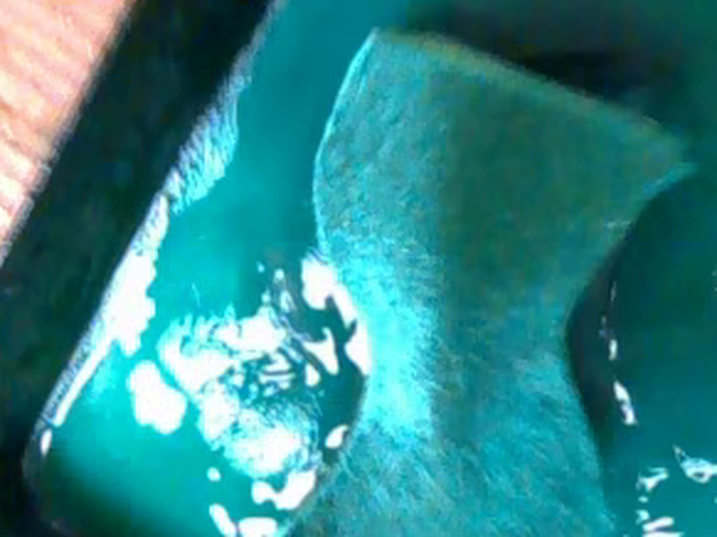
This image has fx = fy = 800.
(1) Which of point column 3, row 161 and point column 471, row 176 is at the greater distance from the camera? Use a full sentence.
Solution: Of point column 3, row 161 and point column 471, row 176, the one sitting further away is point column 3, row 161.
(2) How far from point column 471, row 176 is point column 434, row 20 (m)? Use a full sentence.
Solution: The distance of point column 434, row 20 from point column 471, row 176 is about 0.040 m.
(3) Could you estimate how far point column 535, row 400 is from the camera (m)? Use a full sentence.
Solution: Judging by eye, point column 535, row 400 is 0.159 m from the camera.
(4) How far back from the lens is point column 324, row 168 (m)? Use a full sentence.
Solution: The distance between the camera and point column 324, row 168 comes out to 0.165 m.
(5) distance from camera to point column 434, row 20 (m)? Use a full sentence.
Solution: Point column 434, row 20 appears at a camera distance of 0.174 m.
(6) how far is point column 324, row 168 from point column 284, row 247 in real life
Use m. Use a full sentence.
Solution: Between point column 284, row 247 and point column 324, row 168, the distance is 0.029 m.
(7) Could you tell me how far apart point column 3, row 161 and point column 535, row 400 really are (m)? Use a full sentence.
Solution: Measured point to point, point column 3, row 161 and point column 535, row 400 are 0.131 m apart.
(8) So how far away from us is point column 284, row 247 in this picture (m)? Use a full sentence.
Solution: Point column 284, row 247 sits 0.187 m from the camera.
